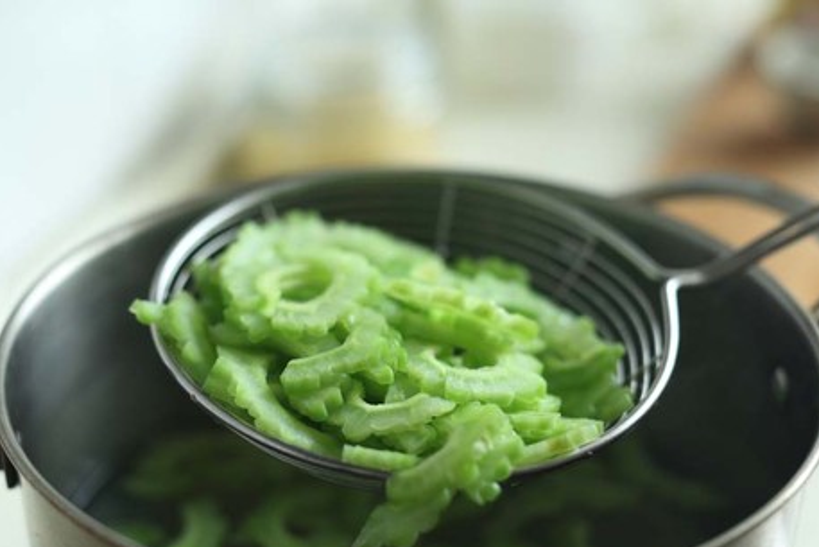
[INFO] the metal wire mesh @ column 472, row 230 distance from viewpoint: 62.6 cm
